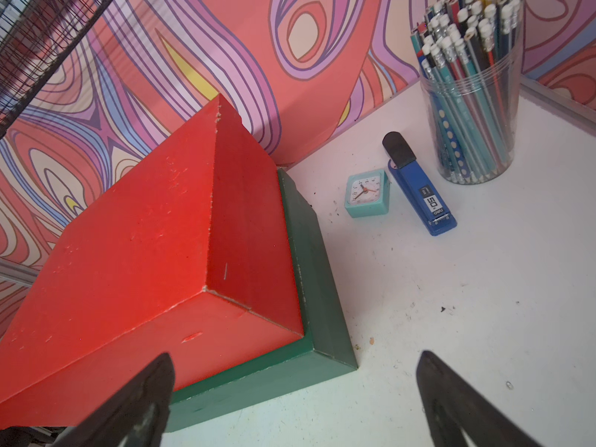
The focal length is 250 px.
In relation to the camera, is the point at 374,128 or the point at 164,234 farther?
the point at 374,128

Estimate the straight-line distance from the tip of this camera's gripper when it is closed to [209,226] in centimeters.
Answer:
11.2

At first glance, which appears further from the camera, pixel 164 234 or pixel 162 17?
pixel 162 17

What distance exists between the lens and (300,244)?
29.5 cm

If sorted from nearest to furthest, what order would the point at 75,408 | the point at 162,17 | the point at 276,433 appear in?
the point at 75,408, the point at 276,433, the point at 162,17

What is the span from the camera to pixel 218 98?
0.954 ft

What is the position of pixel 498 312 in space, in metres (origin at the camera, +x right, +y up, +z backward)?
(0.206, -0.085, -0.258)

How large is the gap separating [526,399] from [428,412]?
0.22 metres

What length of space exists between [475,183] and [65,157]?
753 mm

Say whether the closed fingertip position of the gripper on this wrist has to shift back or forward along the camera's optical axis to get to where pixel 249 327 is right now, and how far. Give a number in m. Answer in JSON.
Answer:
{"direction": "forward", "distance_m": 0.096}

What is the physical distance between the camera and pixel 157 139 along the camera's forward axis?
0.52m

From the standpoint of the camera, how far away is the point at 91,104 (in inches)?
18.28

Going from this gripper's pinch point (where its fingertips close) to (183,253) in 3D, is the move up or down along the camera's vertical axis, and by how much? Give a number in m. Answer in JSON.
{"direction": "up", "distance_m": 0.031}

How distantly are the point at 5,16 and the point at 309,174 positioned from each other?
0.50 metres

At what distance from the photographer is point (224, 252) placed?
174 millimetres

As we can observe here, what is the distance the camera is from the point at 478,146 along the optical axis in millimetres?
290

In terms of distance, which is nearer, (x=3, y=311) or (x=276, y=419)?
(x=276, y=419)

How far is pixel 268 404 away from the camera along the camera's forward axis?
33.5cm

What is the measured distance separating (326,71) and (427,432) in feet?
1.71

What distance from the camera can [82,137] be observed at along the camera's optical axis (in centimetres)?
50.0

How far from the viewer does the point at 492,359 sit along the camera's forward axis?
0.24m

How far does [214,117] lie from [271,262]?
0.520 ft

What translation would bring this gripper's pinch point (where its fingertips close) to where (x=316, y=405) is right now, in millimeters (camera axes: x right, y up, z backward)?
(22, -154, -207)

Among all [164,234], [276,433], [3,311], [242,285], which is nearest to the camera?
[242,285]

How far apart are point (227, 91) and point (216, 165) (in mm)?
333

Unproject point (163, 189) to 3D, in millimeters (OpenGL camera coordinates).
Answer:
(-134, 31, -250)

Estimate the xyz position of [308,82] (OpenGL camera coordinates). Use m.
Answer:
(0.020, 0.258, -0.489)
